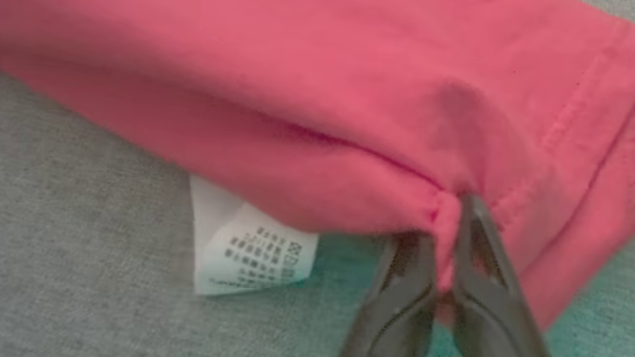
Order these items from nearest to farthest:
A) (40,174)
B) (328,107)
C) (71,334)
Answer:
(328,107) < (71,334) < (40,174)

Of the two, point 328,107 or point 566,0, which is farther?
point 566,0

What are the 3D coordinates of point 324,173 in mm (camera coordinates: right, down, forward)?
(2, -1, 111)

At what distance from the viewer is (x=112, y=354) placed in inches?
5.14

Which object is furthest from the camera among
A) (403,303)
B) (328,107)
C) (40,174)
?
(40,174)

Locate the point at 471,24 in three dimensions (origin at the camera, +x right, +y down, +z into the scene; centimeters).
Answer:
(4.7, -4.8, 15.4)

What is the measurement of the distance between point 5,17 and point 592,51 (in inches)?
6.49

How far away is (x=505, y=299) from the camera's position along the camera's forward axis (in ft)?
0.235

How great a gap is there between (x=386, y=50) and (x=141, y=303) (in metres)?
0.084

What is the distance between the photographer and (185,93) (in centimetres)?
13.9

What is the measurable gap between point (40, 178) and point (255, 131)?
6.4cm

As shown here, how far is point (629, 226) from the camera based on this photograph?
122 mm

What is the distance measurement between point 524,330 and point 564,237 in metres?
0.062

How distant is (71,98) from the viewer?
0.522ft

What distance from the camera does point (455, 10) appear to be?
15.7 cm

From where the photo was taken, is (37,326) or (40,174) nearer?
(37,326)

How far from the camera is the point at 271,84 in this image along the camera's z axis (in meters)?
0.118

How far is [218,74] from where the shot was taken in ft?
0.402

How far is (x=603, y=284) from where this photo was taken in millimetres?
128

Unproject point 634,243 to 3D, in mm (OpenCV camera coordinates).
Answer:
(90, 19, 133)

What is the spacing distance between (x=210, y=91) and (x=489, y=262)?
7.6 cm

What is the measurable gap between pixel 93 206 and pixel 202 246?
0.036 meters
